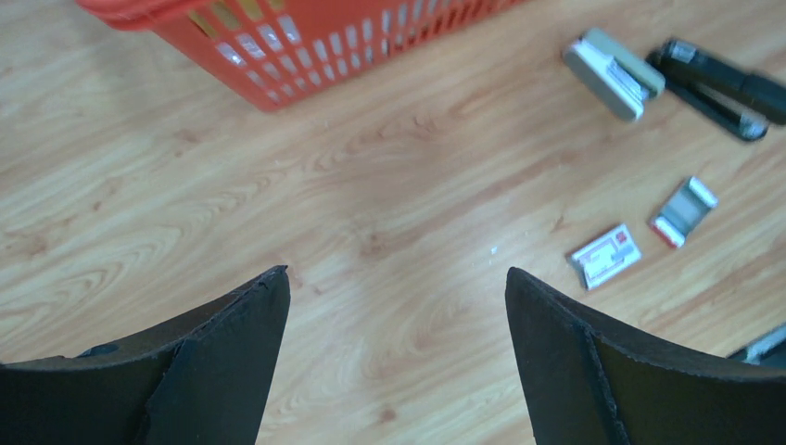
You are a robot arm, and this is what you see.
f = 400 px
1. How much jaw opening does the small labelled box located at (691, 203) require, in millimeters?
41 mm wide.
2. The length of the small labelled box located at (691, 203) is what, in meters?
It measures roughly 0.073 m.
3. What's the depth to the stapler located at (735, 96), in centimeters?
Roughly 40.2 cm.
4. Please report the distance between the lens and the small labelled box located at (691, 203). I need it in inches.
About 16.7 in.
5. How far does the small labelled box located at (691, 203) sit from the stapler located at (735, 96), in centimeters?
11.3 cm or so.
